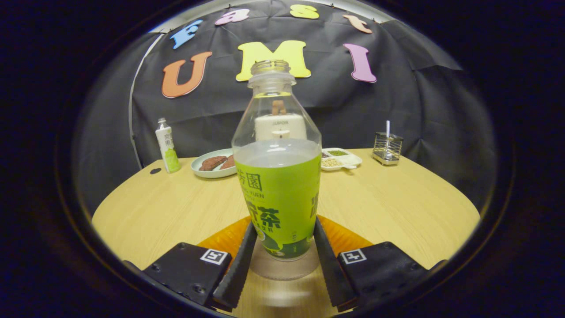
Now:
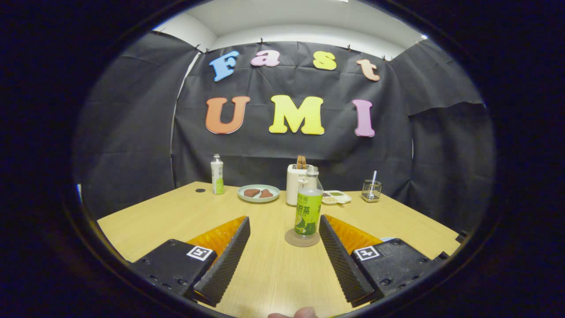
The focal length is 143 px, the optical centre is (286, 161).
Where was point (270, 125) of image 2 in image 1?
[237, 74]
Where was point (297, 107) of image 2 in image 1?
[272, 50]
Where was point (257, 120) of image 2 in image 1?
[220, 72]
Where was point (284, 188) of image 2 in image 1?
hidden
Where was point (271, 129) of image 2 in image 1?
[238, 77]
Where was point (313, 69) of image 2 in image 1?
[291, 17]
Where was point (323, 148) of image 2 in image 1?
[311, 94]
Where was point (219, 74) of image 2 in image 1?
[178, 42]
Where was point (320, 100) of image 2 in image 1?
[302, 43]
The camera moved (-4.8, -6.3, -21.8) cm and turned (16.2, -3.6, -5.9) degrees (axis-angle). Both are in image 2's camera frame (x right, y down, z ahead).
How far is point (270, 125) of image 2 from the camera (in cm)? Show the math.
Same point in image 1: (237, 74)
Lens distortion: too large to triangulate
Depth by eye ≈ 81.1 cm
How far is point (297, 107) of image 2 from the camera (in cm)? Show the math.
Same point in image 1: (272, 50)
Lens distortion: too large to triangulate
Depth by eye ≈ 80.9 cm
